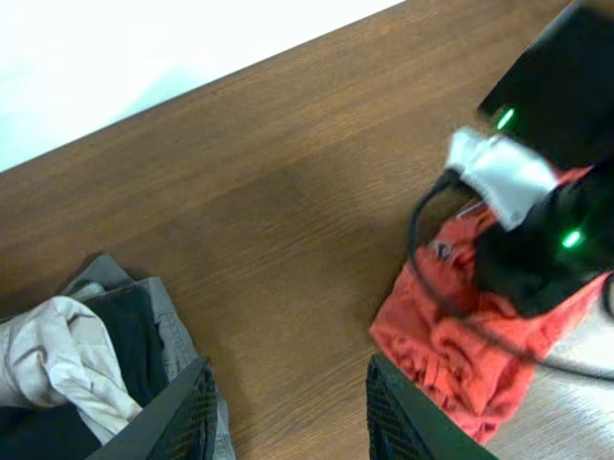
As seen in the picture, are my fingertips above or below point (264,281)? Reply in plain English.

In the picture, the fingertips are below point (264,281).

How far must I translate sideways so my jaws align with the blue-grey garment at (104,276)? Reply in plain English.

The left-right offset of the blue-grey garment at (104,276) with respect to the end effector is 21.3 cm to the left.

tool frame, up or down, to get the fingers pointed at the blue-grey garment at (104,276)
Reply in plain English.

To aim directly at the blue-grey garment at (104,276), the end effector must shift, in its own frame, down.

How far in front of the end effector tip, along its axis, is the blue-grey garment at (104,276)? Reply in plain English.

Along the tool axis, the blue-grey garment at (104,276) sits beyond the tool tip by 31.9 cm.

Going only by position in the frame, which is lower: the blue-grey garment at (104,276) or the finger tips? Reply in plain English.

The finger tips are lower in the frame.

